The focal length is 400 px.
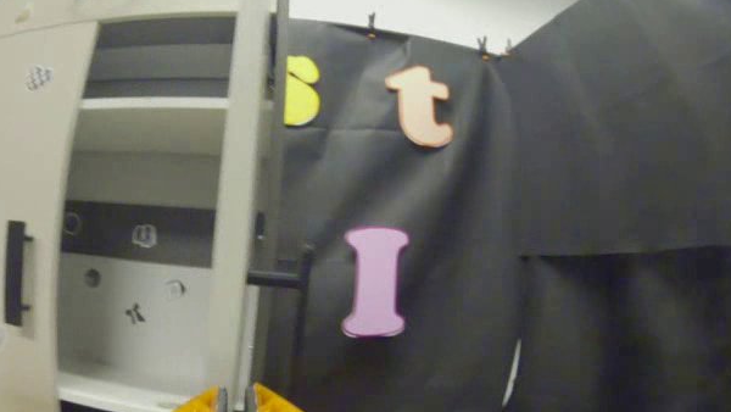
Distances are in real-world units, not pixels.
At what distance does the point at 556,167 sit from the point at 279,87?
859mm

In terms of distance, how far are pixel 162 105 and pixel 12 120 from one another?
22.8 cm

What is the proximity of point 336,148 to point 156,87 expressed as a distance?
0.512 metres

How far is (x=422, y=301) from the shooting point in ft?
3.347

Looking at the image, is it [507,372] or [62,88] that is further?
[507,372]

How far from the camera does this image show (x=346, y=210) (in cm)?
100.3

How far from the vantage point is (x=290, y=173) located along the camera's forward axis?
3.217 ft

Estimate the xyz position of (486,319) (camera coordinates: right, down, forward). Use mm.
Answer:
(371, 350, 1057)

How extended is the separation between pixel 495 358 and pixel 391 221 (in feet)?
1.843

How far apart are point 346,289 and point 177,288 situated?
452mm

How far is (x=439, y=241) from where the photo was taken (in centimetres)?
106.0

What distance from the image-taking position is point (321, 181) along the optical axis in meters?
0.998

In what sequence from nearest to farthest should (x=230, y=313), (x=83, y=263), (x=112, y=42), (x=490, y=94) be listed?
(x=230, y=313)
(x=112, y=42)
(x=83, y=263)
(x=490, y=94)

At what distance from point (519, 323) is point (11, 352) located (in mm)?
1213

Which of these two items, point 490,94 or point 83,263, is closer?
point 83,263

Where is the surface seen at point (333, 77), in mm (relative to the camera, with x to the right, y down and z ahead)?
(-70, -413, 1063)

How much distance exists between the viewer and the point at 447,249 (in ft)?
3.504

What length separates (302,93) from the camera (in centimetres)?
102.1

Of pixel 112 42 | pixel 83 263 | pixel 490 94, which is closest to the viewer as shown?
pixel 112 42

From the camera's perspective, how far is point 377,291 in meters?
0.968

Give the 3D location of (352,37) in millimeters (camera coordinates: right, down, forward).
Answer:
(0, -585, 1113)

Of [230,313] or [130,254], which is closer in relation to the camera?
[230,313]

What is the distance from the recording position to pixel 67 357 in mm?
564
